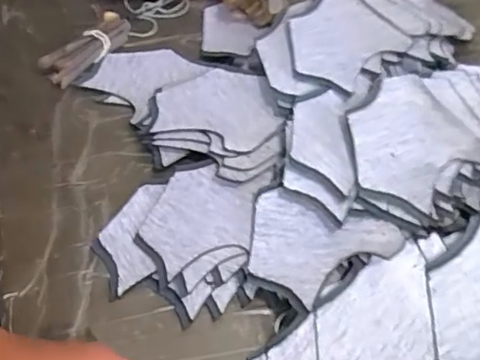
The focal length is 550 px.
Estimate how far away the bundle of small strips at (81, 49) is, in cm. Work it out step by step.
Endpoints: (48, 78), (128, 22)
Real span ≈ 9.3 cm
Span in the image = sqrt((128 - 48)^2 + (78 - 22)^2) = 98 px
Distance = focal length * real span / span in the image = 550 * 9.3 / 98 = 52.2 cm
